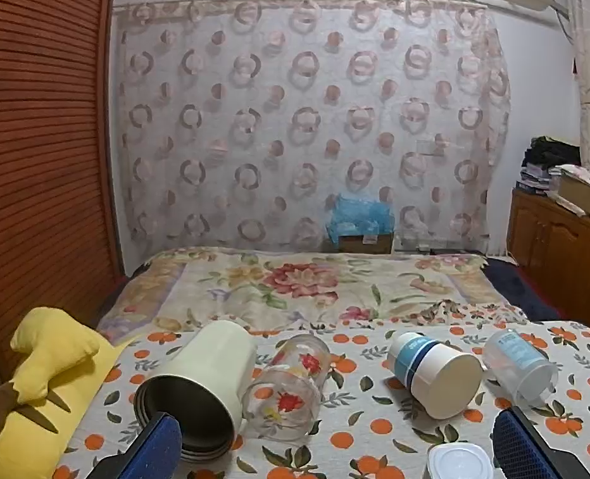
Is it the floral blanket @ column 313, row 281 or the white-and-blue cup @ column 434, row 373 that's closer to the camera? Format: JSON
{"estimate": "white-and-blue cup"}

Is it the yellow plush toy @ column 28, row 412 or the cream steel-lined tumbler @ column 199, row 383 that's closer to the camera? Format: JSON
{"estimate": "cream steel-lined tumbler"}

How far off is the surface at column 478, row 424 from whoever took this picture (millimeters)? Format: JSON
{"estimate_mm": 315}

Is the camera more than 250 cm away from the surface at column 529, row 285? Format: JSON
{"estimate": false}

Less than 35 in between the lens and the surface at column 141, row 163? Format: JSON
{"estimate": false}

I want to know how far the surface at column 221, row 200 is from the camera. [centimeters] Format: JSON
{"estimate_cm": 227}

